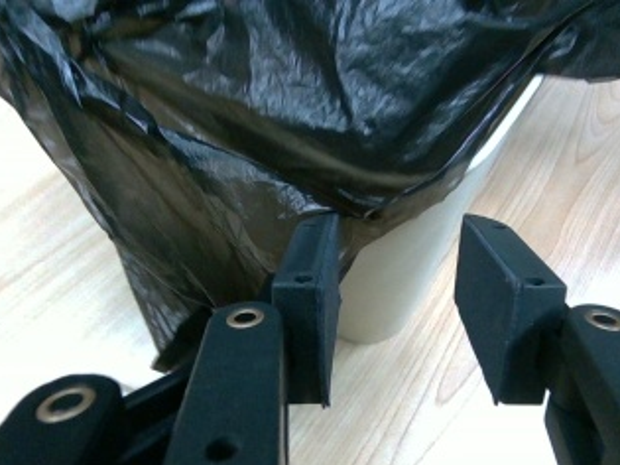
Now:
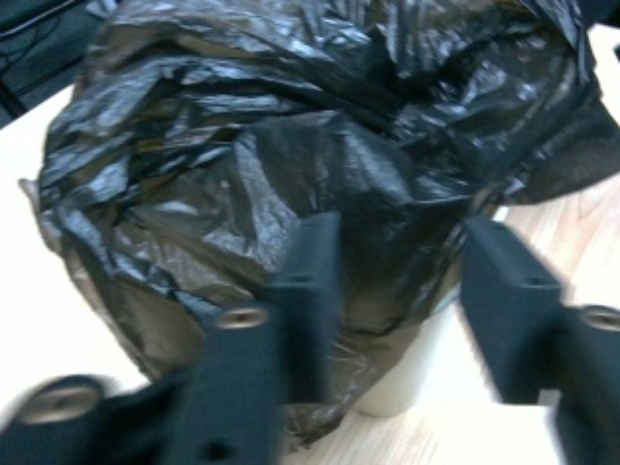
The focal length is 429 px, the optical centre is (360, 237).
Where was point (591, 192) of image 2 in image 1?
[591, 135]
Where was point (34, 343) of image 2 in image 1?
out of view
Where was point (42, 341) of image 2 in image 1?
out of view
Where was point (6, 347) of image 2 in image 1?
out of view
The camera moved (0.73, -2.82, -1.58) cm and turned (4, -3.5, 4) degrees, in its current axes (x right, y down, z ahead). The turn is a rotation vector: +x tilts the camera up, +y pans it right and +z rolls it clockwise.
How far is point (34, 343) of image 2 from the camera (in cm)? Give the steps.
In image 1: out of view, so can't triangulate
Estimated depth ≈ 26.9 cm
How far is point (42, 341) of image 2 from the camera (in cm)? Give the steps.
In image 1: out of view, so can't triangulate
Estimated depth ≈ 26.9 cm
